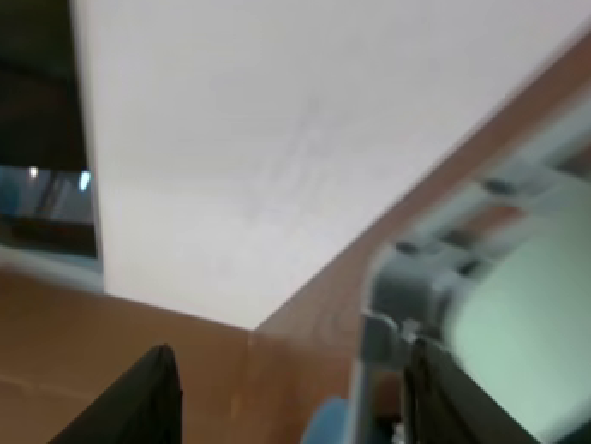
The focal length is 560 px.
From where this photo was taken, how far away is pixel (x=160, y=206)? Roughly is fine.
Answer:
30 inches.
depth of pixel (x=482, y=26)
Roughly is fine.
Answer:
15 inches.
Is it more than 60 inches from the camera to pixel (x=206, y=251)? Answer yes or no.
Answer:
No.
distance camera pixel (x=581, y=86)
Roughly is fine.
Answer:
14 inches.
Depth to pixel (x=365, y=234), please. Roughly is fine.
Answer:
28 inches.
I'd like the distance from the camera to pixel (x=93, y=69). Roughly is fine.
Answer:
20 inches.
Need depth of pixel (x=115, y=268) from the camera. Roughly is fine.
Answer:
42 inches.
